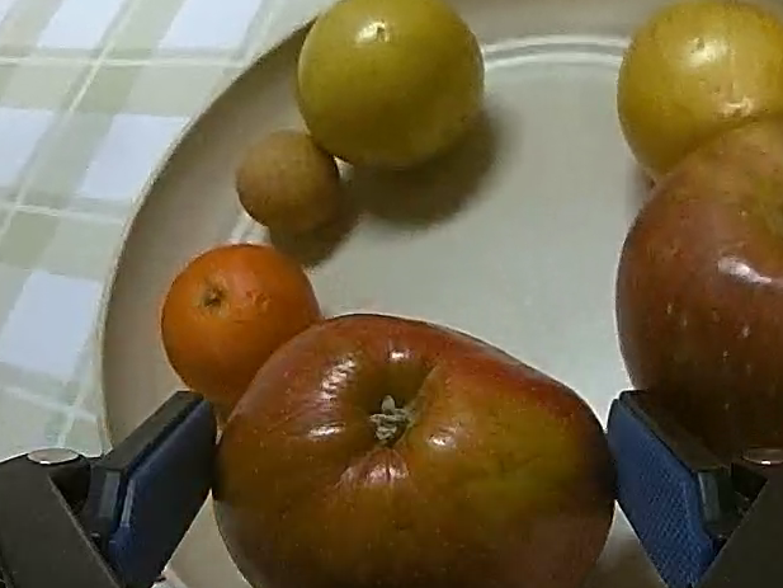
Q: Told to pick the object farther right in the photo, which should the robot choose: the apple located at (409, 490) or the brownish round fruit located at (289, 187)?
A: The apple.
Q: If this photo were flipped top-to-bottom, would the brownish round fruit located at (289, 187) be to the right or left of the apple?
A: Left.
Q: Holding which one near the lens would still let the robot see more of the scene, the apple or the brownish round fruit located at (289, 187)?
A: The brownish round fruit.
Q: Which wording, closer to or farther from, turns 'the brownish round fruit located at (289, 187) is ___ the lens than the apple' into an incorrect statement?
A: Closer to.
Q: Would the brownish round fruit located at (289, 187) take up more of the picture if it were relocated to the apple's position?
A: Yes.
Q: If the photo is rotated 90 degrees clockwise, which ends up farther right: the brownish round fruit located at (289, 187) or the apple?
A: The brownish round fruit.
